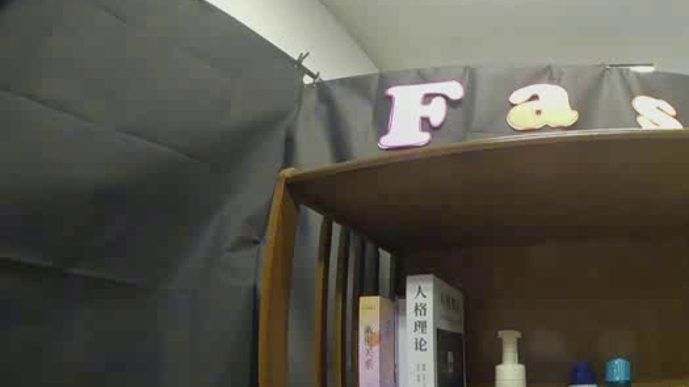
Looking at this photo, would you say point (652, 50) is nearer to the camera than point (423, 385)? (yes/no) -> no
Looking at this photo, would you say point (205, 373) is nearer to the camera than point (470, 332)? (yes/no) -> no
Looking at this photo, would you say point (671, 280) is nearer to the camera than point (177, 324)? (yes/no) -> yes
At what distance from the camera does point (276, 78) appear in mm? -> 1732 millimeters
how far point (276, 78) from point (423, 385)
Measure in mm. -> 1570 millimeters
